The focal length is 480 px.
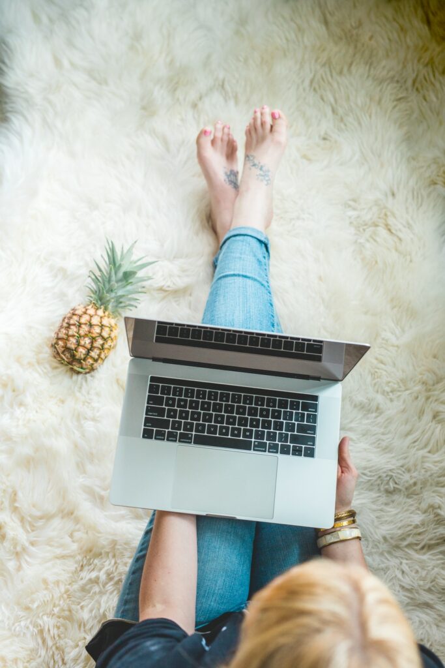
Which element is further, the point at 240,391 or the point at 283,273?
the point at 283,273

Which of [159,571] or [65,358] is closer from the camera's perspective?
[159,571]

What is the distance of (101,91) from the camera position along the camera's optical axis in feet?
4.12

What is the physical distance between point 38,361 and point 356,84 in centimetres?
108

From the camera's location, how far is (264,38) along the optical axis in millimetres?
1288

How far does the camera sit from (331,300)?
1.18 meters

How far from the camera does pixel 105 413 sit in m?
1.10

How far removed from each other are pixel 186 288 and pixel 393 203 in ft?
1.89

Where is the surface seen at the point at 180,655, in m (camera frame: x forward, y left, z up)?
(0.60, 0.05, -0.40)

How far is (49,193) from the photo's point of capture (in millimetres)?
1212

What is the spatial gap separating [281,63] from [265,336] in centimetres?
91

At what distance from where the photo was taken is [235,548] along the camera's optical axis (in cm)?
84

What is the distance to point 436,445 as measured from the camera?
1111 mm

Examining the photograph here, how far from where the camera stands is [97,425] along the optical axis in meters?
1.09

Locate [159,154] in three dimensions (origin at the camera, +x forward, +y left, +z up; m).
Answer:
(1.26, 0.16, 0.47)

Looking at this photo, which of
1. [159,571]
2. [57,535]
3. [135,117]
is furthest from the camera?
[135,117]

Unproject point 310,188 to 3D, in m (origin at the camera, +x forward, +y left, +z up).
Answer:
(1.25, -0.23, 0.38)

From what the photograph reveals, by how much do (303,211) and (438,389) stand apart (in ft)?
1.80

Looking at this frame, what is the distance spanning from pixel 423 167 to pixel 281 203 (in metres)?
0.38

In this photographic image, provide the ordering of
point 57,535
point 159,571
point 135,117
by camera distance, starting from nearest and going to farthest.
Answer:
point 159,571
point 57,535
point 135,117

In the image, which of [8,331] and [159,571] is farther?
[8,331]

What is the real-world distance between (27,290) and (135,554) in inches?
25.5

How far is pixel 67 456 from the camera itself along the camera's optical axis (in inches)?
42.2
